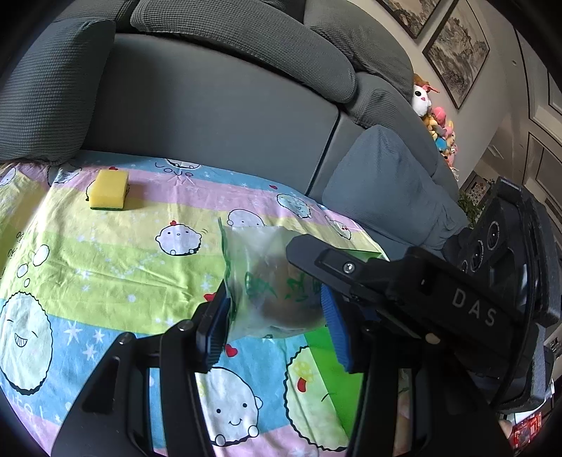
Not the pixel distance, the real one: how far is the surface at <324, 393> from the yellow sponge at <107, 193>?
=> 16in
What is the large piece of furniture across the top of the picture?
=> A grey sofa
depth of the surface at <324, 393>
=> 8in
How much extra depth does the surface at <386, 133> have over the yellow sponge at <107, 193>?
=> 12in
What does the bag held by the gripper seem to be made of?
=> Clear or whitish plastic
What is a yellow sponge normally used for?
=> It is used for wiping and cleaning surfaces or dishes.
